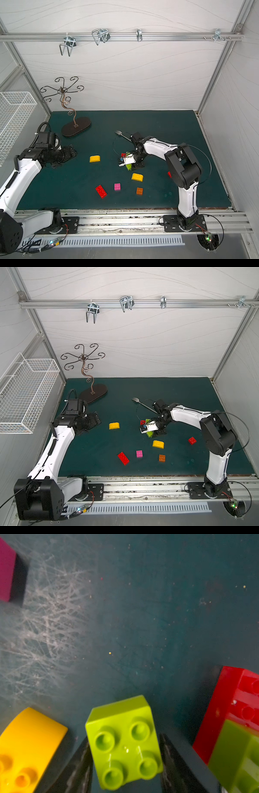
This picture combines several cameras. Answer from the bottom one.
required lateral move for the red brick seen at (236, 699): right
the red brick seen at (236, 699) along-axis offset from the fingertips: 1.2 cm
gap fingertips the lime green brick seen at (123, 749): 2.4 cm
